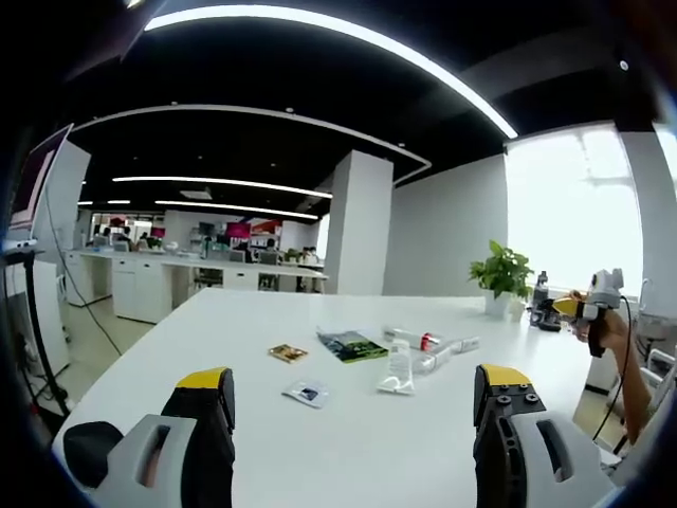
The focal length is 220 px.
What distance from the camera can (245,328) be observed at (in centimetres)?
50.2

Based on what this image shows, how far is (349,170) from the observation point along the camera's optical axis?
3031 mm

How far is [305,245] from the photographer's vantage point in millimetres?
5318

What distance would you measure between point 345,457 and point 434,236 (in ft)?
11.222

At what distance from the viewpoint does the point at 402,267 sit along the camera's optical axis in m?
3.863

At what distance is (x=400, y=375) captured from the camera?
1.163 ft

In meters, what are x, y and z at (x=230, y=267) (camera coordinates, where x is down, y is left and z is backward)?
(0.005, 1.305, -2.224)

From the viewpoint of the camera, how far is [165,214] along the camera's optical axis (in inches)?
162.41

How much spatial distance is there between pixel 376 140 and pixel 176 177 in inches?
161.62

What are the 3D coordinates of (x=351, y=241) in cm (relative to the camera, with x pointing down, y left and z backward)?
(-33.6, -3.9, -301.9)

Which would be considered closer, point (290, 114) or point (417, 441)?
point (417, 441)

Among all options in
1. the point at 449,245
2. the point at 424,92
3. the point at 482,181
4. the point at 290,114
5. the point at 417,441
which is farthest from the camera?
the point at 449,245

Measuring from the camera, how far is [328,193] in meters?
4.461

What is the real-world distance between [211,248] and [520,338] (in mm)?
4467

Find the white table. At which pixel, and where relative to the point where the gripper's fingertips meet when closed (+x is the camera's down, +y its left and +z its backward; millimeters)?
[349, 445], offset (145, -3, -65)

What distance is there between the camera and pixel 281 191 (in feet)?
15.603

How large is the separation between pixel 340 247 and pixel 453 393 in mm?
2770

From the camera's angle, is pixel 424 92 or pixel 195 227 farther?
pixel 195 227

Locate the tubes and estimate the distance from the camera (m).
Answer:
(426, 359), 0.397 m
